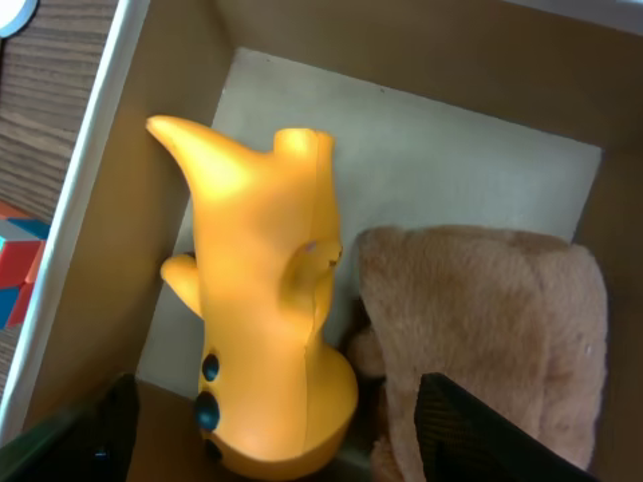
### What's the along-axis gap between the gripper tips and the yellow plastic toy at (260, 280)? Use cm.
The approach depth from the fingertips to the yellow plastic toy at (260, 280) is about 6.2 cm.

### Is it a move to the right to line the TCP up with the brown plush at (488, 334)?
Yes

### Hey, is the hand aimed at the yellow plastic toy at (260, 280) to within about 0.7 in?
Yes

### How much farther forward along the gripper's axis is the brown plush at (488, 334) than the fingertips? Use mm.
Depth-wise, along the approach, the brown plush at (488, 334) lies in front of the fingers by 33 mm.

